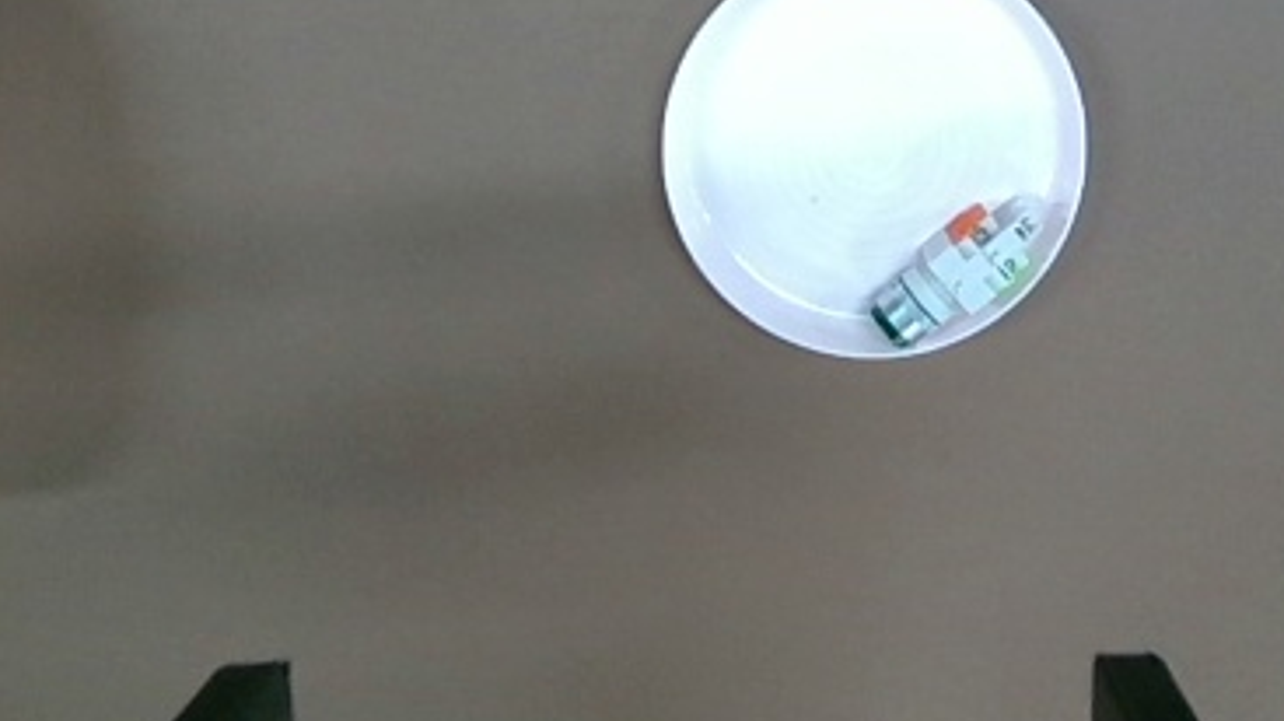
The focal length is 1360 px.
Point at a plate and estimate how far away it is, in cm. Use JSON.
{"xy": [872, 89], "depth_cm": 59.8}
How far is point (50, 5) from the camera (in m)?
0.604
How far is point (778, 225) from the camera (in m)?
0.608
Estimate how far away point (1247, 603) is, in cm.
63.5
